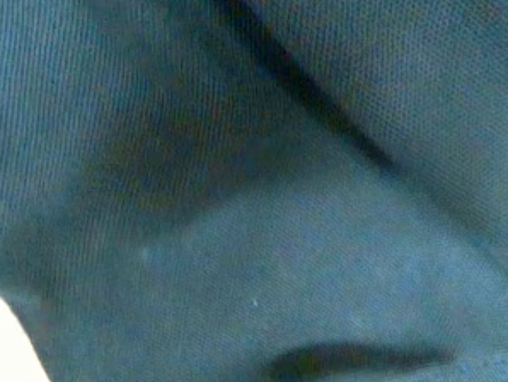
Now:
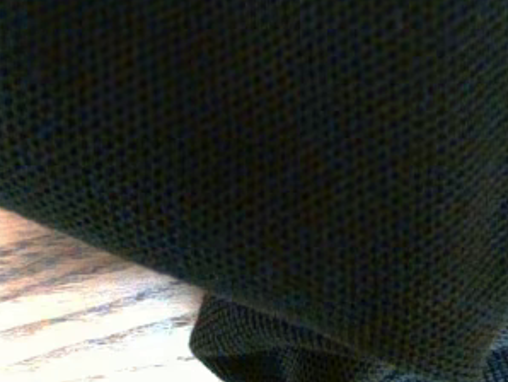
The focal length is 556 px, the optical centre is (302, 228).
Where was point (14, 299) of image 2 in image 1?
out of view
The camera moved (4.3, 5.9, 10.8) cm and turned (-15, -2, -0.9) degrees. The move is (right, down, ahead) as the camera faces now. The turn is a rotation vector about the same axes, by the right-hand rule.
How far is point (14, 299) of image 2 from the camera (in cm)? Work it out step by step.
Match in image 1: out of view, so can't triangulate
Depth ≈ 8.2 cm
